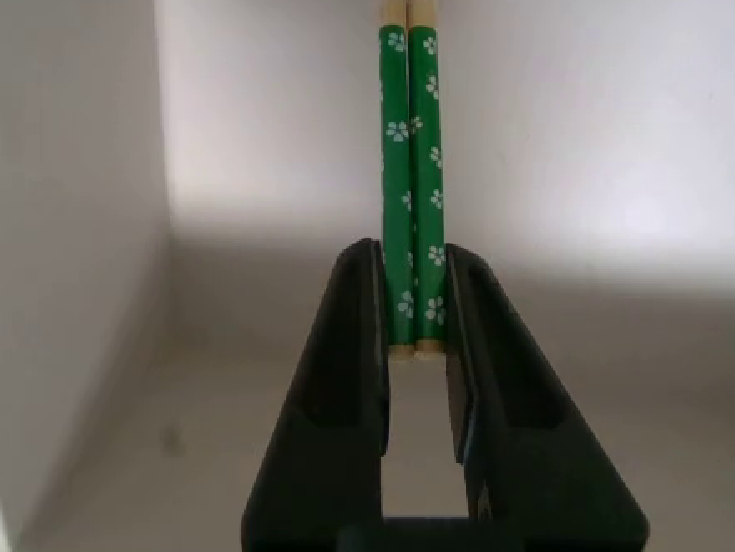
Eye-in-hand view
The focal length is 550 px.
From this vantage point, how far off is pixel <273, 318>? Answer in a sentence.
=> It's about 288 mm away.
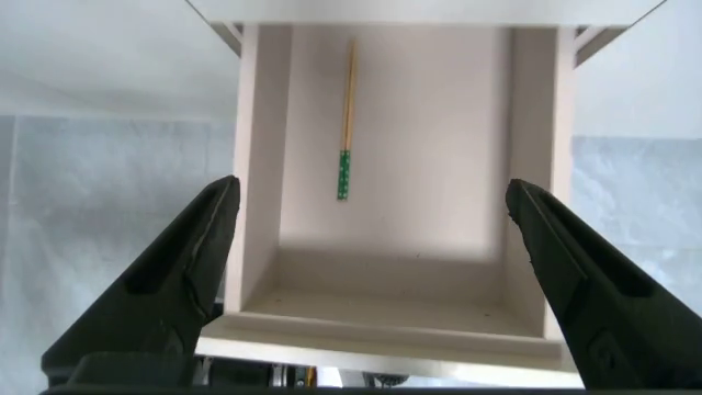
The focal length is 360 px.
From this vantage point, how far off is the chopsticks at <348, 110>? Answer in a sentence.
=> It's about 536 mm away.
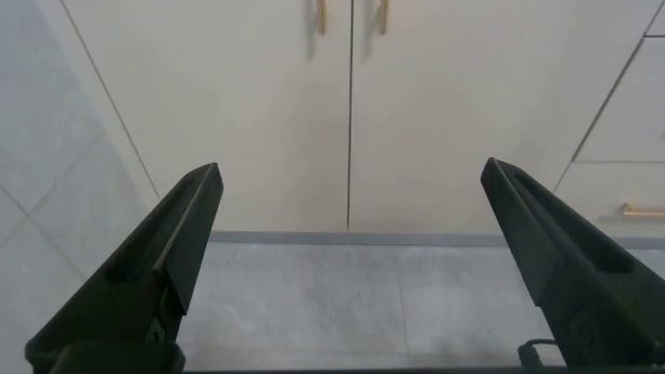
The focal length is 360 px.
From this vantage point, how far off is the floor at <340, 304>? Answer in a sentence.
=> It's about 775 mm away.
